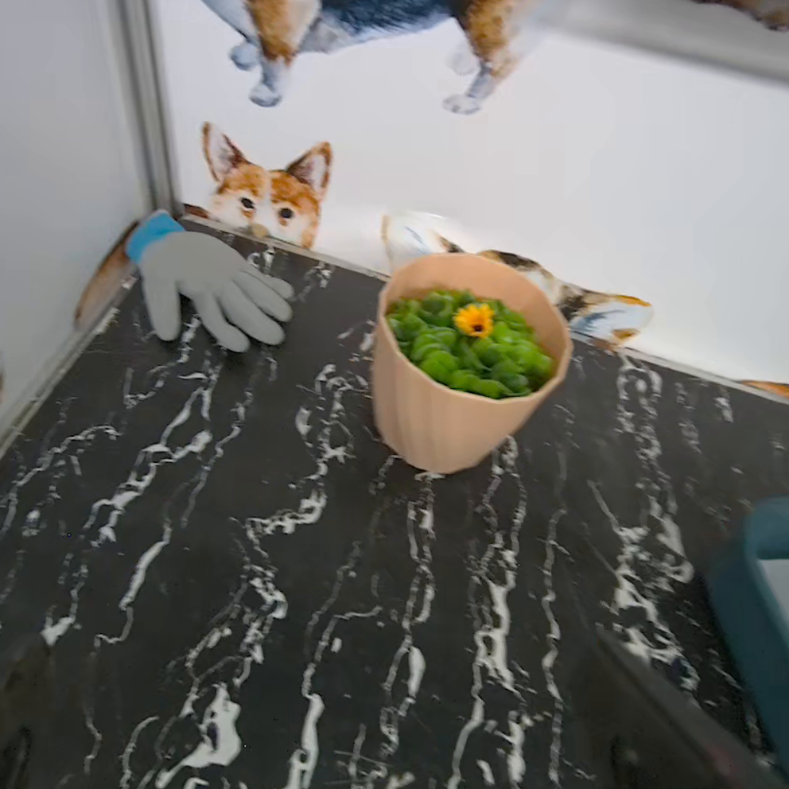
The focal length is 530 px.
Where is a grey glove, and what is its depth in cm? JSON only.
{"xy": [189, 264], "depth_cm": 52.6}
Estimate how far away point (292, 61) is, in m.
0.49
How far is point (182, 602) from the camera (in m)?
0.36
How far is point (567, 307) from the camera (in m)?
0.57
